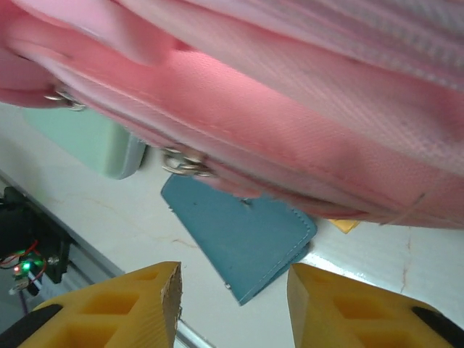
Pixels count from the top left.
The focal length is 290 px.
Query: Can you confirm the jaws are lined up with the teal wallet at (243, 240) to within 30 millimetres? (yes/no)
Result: No.
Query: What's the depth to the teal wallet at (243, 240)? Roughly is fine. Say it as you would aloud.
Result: One hundred eighty-six millimetres.
